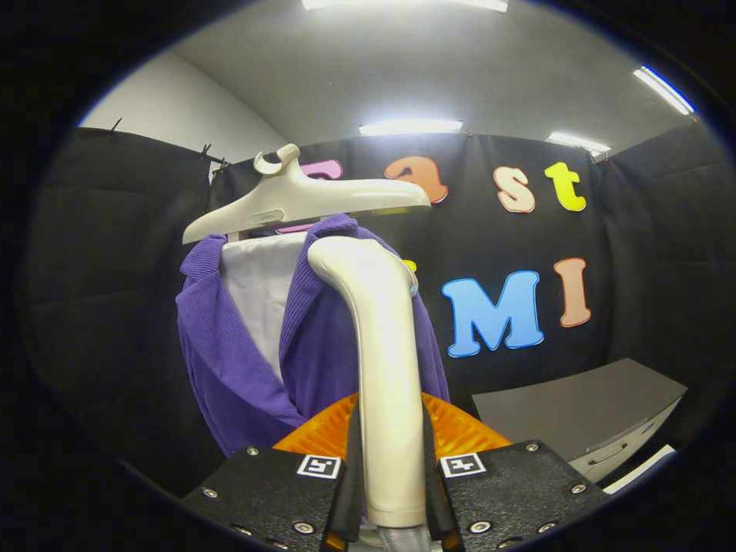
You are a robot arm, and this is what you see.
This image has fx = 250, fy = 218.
Prompt: Depth of the purple garment located at (236, 360) from the viewer? Use centimetres. Leave out the unit.
Response: 24.6

Prompt: I want to know how far point (451, 261) is from the camera. Use centimetres. Leave out the unit.
Response: 79.5

Prompt: Between the steamer located at (386, 369) and the white board located at (263, 295), which is nearer the lens?
Response: steamer

Prompt: What distance is point (228, 214) from the camera at? Use centimetres. Leave out the unit.
Response: 32.0

Prompt: When you look at this photo, can you tell me which of the two, point (412, 407) or the grey cabinet located at (581, 414), is positioned farther away from the camera that took it?
Response: grey cabinet located at (581, 414)

Prompt: How far away does point (553, 290) sit from the point where this was shot? Use centimetres. Leave out the unit.
Response: 73.1

Prompt: Depth-wise, point (561, 131) or point (386, 163): which comes first?
Response: point (386, 163)

Prompt: What's the z-distance of point (577, 366) from the camera? Use centimetres. Leave out the unit.
Response: 68.2

